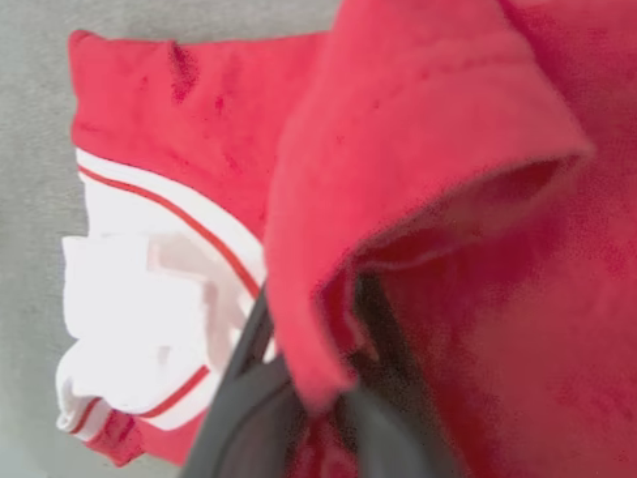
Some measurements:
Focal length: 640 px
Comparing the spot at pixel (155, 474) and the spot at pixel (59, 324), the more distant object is the spot at pixel (59, 324).
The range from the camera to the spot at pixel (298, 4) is 22 centimeters.
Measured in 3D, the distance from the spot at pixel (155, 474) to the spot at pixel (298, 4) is 20 centimeters.
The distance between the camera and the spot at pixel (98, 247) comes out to 26 centimeters.
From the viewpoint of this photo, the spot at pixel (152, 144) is 25 centimeters away.
